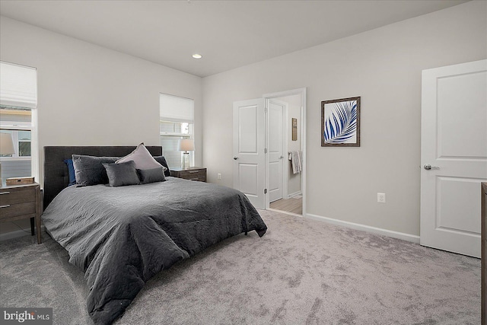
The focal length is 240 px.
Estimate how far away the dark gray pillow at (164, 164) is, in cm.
398.8
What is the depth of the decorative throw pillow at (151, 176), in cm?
329.3
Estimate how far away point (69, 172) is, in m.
3.16
